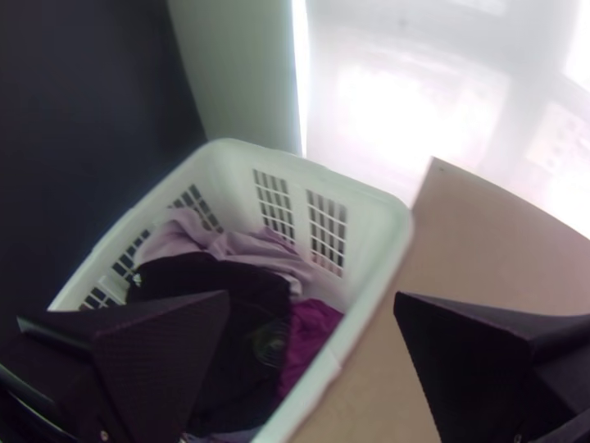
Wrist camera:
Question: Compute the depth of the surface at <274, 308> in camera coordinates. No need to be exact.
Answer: around 403 millimetres

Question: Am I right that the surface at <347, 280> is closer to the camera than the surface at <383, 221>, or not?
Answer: no

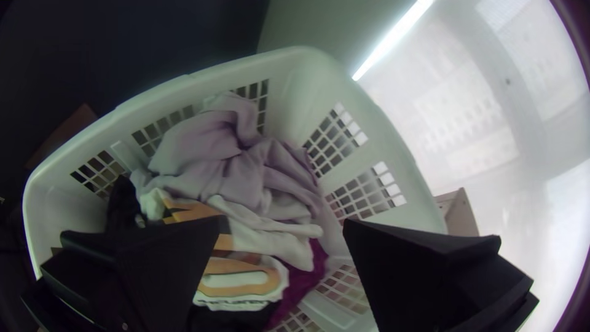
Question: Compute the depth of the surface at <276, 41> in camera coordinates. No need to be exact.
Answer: around 860 millimetres

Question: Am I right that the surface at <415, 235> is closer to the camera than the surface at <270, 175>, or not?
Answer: yes

